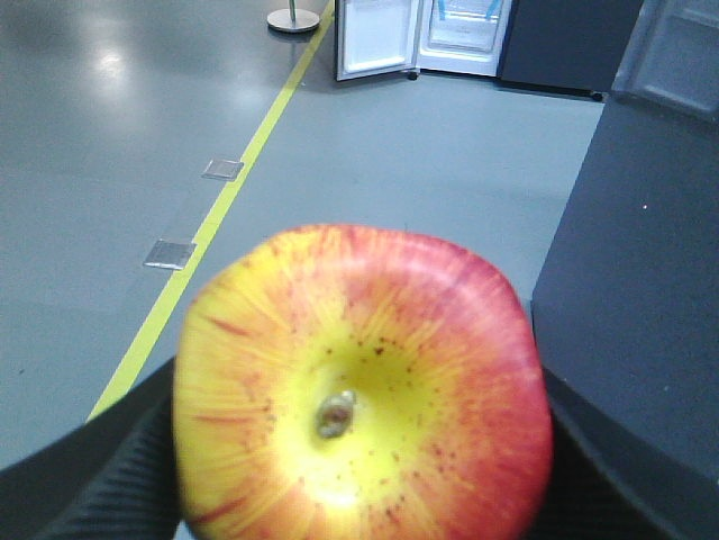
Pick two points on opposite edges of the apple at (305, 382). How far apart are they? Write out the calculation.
True size ≈ 6.1 cm
Edge pixels: (174, 382), (543, 382)
Apparent size = 543 - 174 = 369 px
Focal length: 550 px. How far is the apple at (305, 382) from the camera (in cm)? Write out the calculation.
Distance = focal length · true size / apparent size = 550 · 6.1 / 369 = 9.1 cm
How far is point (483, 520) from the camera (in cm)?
8.6
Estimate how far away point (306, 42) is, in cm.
280.9
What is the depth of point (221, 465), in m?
0.086
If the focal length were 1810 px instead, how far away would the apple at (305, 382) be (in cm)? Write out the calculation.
Distance = focal length · true size / apparent size = 1810 · 6.1 / 369 = 29.9 cm
